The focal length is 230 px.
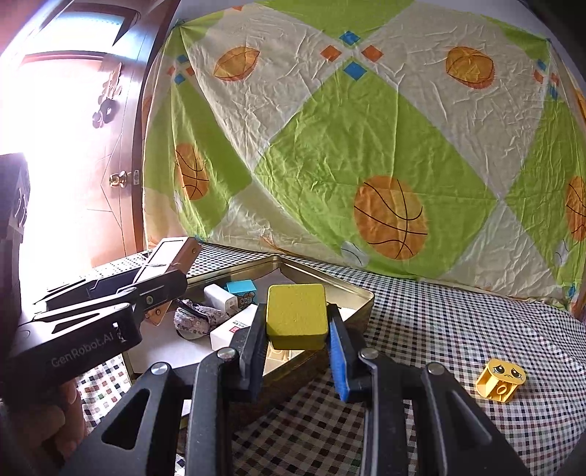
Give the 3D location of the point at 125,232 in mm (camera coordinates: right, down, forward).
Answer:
(-664, -77, 693)

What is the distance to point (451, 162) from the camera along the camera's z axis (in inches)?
12.80

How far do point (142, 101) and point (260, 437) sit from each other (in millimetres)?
923

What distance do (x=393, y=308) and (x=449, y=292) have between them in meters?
0.167

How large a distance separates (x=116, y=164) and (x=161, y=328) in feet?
2.627

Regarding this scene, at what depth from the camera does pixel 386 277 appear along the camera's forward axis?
0.454 m

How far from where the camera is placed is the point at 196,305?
25.2 cm

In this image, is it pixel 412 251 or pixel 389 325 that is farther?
pixel 412 251

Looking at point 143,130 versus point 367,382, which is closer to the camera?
point 367,382

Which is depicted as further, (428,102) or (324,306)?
(428,102)

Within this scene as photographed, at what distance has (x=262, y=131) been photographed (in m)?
0.443

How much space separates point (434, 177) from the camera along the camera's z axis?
34.7 cm

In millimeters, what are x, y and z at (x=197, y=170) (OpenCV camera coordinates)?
(-262, -220, 535)

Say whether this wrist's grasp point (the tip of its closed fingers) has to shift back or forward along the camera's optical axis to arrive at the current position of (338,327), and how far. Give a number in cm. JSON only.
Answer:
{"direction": "back", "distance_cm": 3.6}

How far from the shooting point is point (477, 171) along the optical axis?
30.7 centimetres

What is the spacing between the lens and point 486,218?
321 millimetres

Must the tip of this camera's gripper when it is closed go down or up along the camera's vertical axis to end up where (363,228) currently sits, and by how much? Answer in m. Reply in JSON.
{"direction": "up", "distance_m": 0.082}

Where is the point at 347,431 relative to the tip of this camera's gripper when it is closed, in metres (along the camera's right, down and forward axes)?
(0.042, 0.113, 0.010)

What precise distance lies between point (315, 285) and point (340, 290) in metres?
0.215

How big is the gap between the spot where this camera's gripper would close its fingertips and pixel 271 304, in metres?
0.027

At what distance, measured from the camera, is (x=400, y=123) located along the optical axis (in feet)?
1.120

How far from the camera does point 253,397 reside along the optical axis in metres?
0.064

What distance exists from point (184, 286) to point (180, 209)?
549mm

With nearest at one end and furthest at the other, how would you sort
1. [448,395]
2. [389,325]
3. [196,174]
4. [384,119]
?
[448,395] → [389,325] → [384,119] → [196,174]

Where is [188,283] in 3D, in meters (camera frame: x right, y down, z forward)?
(-0.148, 0.044, 0.286)

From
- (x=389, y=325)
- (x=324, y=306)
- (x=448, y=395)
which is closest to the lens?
(x=448, y=395)

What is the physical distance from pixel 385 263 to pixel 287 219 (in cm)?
23.4
